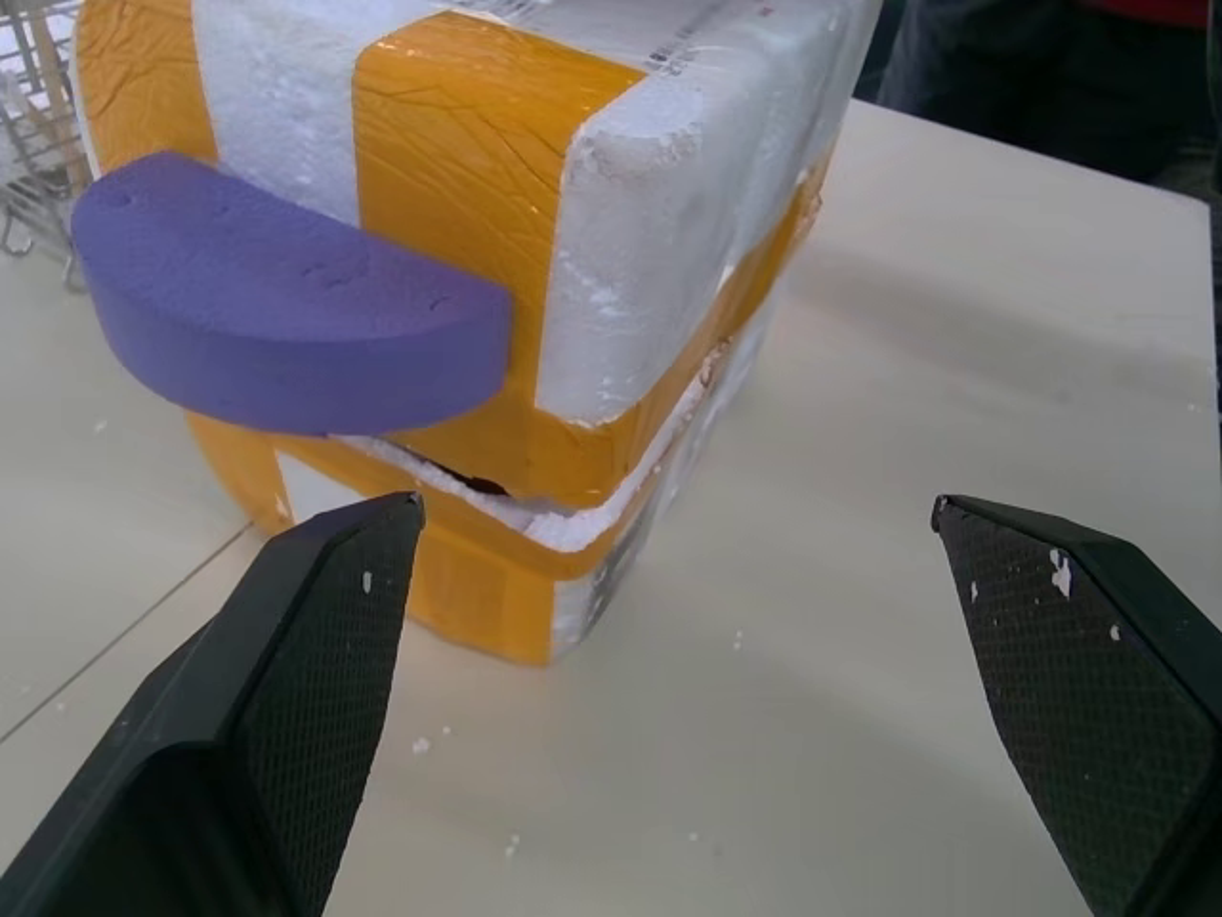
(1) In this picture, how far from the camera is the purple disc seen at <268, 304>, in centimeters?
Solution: 12.7 cm from the camera.
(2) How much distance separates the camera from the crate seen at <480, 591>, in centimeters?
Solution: Roughly 24.9 cm.
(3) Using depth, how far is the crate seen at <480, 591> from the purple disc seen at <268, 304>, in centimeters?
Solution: Somewhere around 14.1 cm.
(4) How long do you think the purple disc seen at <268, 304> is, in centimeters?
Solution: I'd put the purple disc seen at <268, 304> at 7.7 cm.
